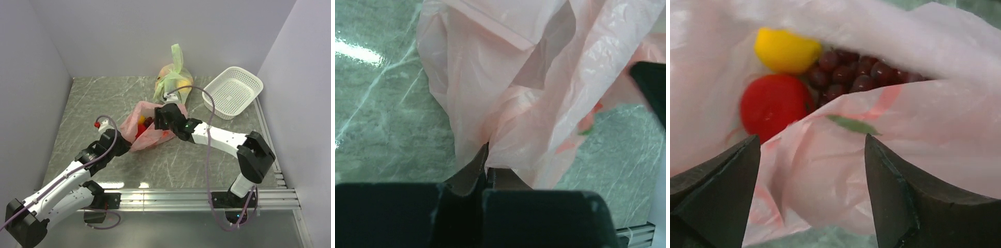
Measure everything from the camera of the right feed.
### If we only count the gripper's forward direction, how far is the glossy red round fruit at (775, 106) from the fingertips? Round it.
8 cm

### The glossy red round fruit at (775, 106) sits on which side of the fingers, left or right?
left

